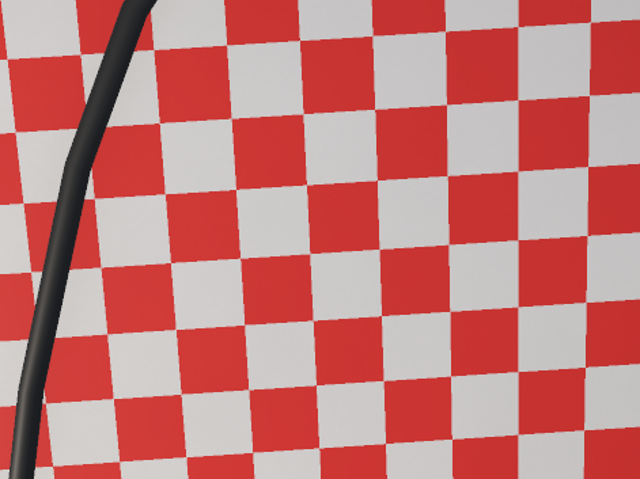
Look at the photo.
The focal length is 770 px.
**Question:** How far from the camera would you say point (79, 342) is?
1. 6 inches
2. 13 inches
3. 26 inches
**Answer:** 1

**Question:** Is point (572, 333) in front of point (101, 53), as seen from the camera?
1. Yes
2. No
**Answer:** 2

**Question:** Point (169, 103) is how far from the camera?
1. 6 inches
2. 1 inch
3. 3 inches
4. 2 inches
**Answer:** 1

**Question:** What's the as-the-crow-flies distance from point (305, 14) to point (572, 333)?
1. 3 inches
2. 2 inches
**Answer:** 1

**Question:** how far point (457, 315) from point (101, 53)
1. 3 inches
2. 2 inches
**Answer:** 1

**Question:** What's the camera's distance to point (457, 315)?
1. 30 inches
2. 18 inches
3. 11 inches
4. 6 inches
**Answer:** 4

